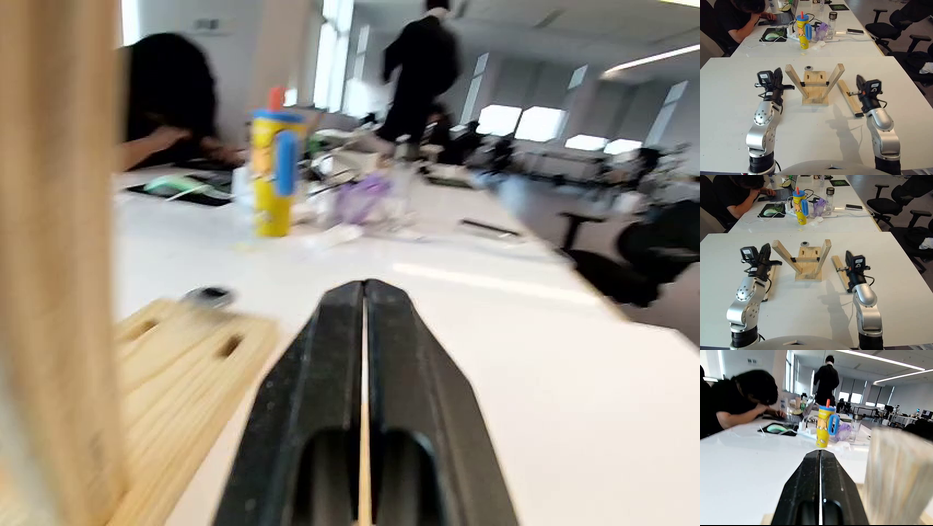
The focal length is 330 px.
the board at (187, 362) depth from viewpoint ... 267 mm
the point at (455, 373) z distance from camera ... 62 mm
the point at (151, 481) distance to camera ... 182 mm
